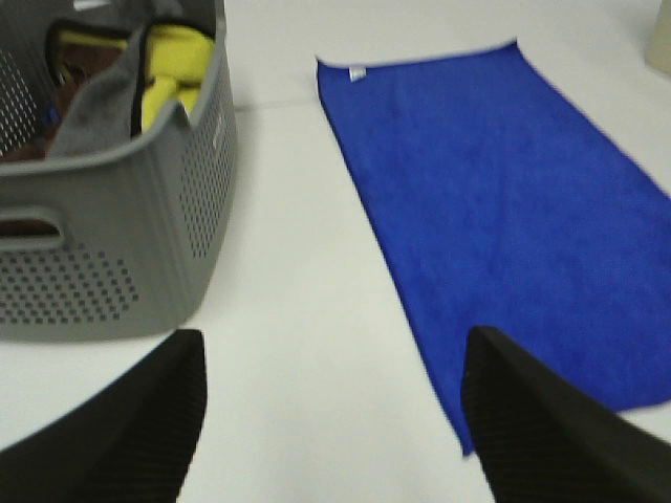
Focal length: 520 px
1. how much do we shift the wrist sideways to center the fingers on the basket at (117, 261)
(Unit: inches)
My estimate is 6.2 inches left.
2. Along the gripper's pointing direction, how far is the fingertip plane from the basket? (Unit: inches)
10.0 inches ahead.
